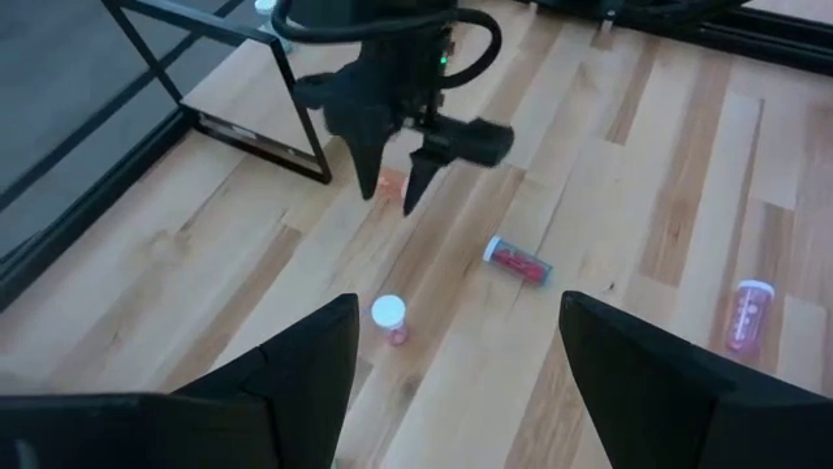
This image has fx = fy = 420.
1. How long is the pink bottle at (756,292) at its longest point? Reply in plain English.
The overall length of the pink bottle at (756,292) works out to 65 millimeters.
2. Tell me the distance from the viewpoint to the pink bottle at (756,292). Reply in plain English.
The pink bottle at (756,292) appears at a camera distance of 367 millimeters.
